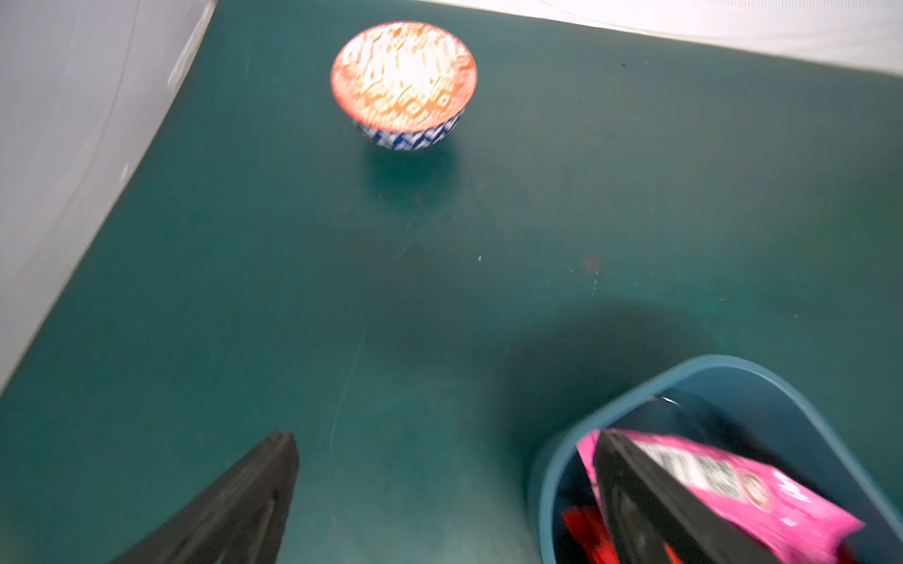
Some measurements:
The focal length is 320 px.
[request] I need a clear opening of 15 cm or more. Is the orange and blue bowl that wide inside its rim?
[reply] no
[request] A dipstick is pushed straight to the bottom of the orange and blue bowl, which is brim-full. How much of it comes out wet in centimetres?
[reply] 4
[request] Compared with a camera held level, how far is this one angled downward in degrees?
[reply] 68
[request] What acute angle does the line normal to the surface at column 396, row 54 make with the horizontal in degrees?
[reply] 30
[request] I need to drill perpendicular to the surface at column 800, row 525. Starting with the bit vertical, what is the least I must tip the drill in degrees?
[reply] 17
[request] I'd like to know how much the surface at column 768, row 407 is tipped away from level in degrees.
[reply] 85
